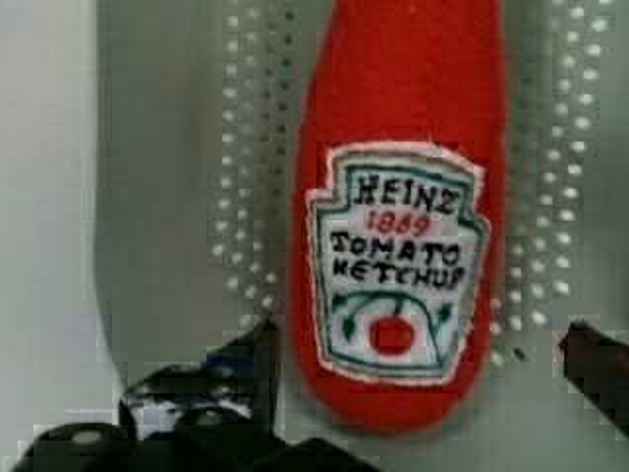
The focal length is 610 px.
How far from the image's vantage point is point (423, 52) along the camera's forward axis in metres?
0.161

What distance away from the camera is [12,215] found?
220 millimetres

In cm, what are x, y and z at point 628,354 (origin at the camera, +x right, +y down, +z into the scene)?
(7.3, 2.8, 14.3)

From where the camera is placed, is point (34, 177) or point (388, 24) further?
point (34, 177)

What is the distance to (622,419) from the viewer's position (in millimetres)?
148

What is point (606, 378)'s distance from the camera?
0.150m

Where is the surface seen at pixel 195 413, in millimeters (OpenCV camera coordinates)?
(-20, 31, 105)

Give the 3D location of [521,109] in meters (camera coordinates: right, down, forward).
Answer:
(0.067, -0.041, 0.196)

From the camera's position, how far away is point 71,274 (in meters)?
0.218

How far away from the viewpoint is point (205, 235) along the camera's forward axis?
0.205 metres

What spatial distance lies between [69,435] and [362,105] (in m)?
0.108

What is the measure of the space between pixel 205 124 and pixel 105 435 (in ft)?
0.411

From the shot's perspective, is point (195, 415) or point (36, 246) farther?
point (36, 246)

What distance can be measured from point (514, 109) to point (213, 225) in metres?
0.106

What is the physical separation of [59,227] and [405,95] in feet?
0.446

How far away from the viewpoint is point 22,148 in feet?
0.728

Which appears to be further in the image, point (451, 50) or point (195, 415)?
point (451, 50)

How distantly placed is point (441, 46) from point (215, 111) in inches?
3.05

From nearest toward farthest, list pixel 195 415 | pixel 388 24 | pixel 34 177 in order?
pixel 195 415, pixel 388 24, pixel 34 177

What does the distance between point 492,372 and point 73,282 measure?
14.9 cm

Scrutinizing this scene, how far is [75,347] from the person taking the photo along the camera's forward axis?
0.706ft

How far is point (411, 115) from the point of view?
16.2 centimetres

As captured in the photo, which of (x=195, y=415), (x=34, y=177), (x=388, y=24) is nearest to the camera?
(x=195, y=415)
